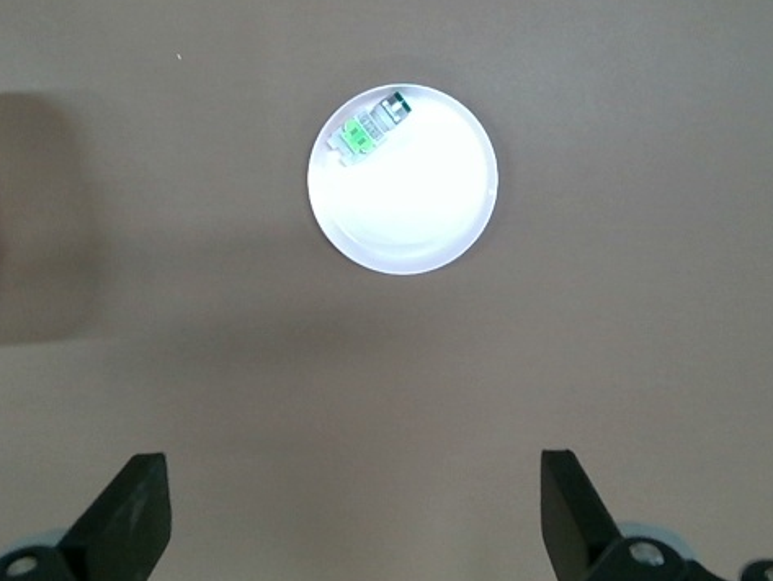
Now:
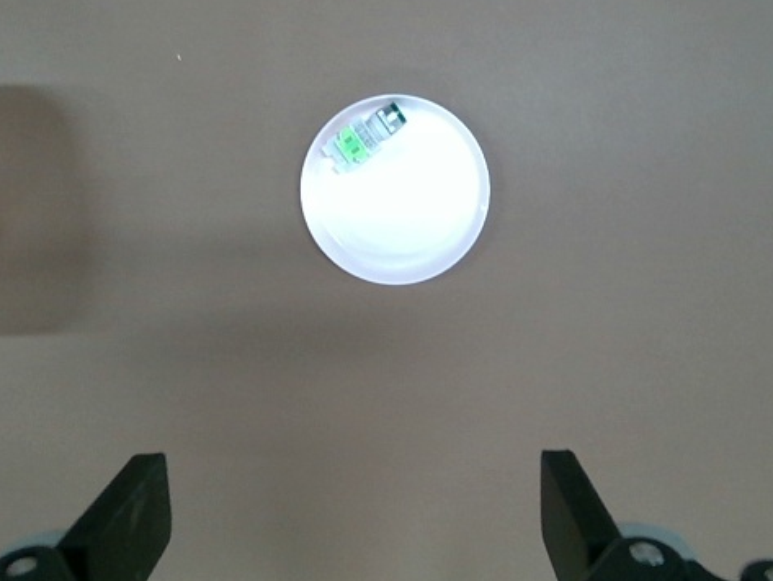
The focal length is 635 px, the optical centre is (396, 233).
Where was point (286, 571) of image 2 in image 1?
[311, 565]
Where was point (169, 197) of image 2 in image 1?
[175, 197]
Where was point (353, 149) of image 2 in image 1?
[359, 141]
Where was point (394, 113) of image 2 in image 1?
[399, 103]
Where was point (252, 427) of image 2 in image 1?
[270, 424]
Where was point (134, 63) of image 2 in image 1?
[134, 64]
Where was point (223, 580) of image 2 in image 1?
[248, 576]
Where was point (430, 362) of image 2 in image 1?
[445, 350]
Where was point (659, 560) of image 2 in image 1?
on the gripper
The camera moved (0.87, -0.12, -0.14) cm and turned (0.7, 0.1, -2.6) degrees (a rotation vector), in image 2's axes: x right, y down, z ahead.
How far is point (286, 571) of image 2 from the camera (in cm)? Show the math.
Match in image 1: (311, 565)
Lens distortion: small
Without the rotation = (311, 565) rotated by (-0.7, -0.1, 2.6) degrees = (294, 571)
Disparity in x = 294 - 286 = 8 px, too small to triangulate
Depth by eye ≈ 68.6 cm
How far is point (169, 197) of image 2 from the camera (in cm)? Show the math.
Match in image 1: (175, 197)
Lens distortion: small
Without the rotation = (175, 197) rotated by (-0.7, -0.1, 2.6) degrees = (176, 195)
Disparity in x = 176 - 169 = 7 px, too small to triangulate
Depth by eye ≈ 64.0 cm
